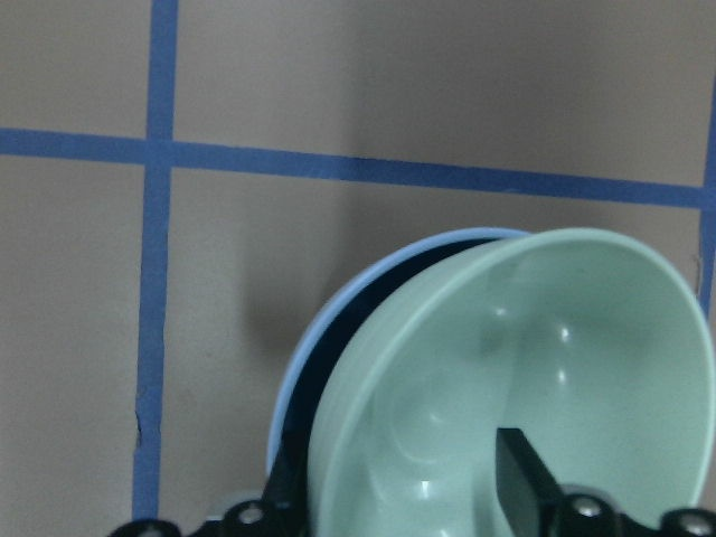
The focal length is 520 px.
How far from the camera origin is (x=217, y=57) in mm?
202

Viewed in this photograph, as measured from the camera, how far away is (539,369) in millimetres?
187

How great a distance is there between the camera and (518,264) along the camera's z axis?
162 millimetres

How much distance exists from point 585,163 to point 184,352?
0.618 ft

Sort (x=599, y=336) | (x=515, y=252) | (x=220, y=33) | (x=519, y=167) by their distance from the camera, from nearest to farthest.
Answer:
1. (x=515, y=252)
2. (x=599, y=336)
3. (x=220, y=33)
4. (x=519, y=167)

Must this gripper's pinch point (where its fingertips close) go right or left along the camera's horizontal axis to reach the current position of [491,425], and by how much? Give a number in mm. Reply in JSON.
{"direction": "right", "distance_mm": 35}

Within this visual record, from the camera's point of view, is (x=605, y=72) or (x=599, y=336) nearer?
(x=599, y=336)

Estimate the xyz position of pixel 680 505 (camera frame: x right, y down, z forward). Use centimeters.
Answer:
(10.5, 7.7, 17.0)

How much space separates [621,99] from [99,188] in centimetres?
22.1

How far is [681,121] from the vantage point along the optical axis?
0.758ft

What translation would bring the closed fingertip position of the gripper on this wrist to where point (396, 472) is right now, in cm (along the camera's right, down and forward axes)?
(0.0, 1.2, 1.7)

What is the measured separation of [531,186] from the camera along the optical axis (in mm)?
224

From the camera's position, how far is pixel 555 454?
0.603 feet

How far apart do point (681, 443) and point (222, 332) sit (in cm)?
17.1

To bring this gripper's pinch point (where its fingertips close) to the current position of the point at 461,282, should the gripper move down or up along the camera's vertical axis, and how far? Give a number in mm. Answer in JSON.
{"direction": "up", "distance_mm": 54}

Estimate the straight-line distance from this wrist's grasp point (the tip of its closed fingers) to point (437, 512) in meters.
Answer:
0.036

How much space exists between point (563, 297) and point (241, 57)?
150 mm

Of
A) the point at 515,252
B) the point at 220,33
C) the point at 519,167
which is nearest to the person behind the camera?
the point at 515,252

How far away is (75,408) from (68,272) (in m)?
0.055

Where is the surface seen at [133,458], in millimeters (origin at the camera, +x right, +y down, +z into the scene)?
(-92, 76, 211)

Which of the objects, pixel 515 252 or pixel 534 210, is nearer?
pixel 515 252

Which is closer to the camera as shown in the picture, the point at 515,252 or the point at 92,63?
the point at 515,252

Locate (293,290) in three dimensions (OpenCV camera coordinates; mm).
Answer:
(-28, 8, 214)

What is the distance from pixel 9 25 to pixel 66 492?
18.2 cm

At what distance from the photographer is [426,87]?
0.703ft

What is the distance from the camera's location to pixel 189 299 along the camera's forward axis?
20.8 centimetres

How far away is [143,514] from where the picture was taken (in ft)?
0.700
